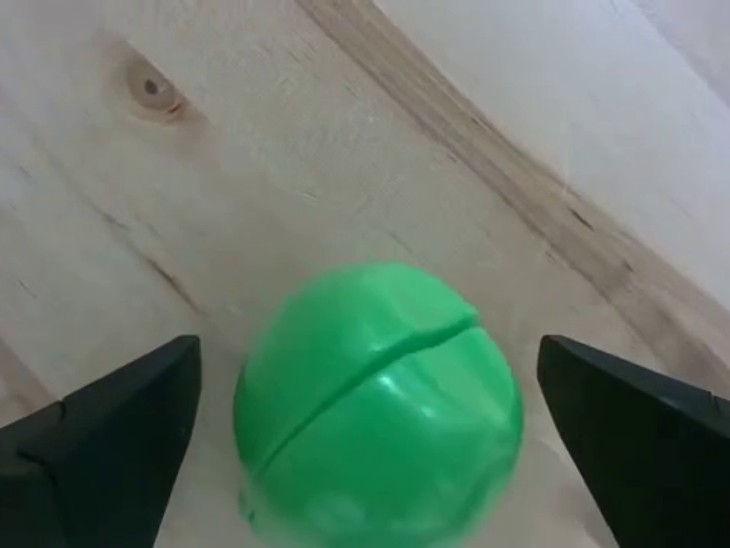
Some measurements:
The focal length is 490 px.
From where the picture was taken, the worktop at [569, 137] is about 11.5 cm away.
From where the picture was taken, the green ball at [377, 404] is about 8.6 cm away.
From where the picture was taken, pixel [403, 151] is about 10.9 cm away.
From where the picture was taken, pixel [87, 66] is about 9.9 cm away.
